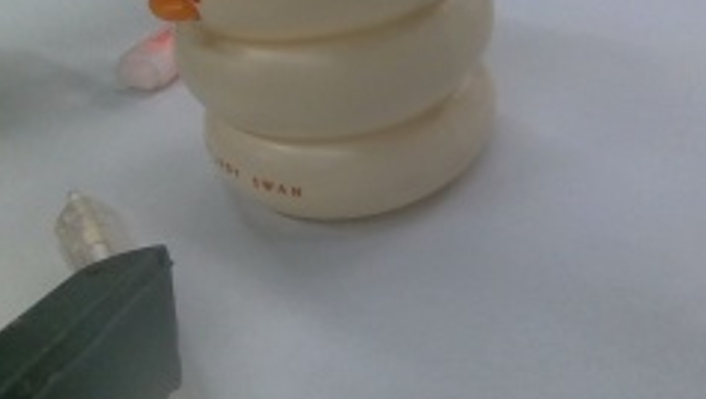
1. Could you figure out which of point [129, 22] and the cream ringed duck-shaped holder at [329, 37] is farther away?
point [129, 22]
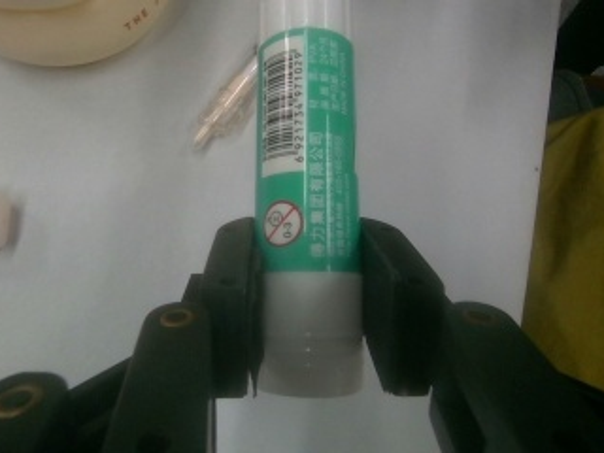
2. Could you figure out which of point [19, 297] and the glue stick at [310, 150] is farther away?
point [19, 297]
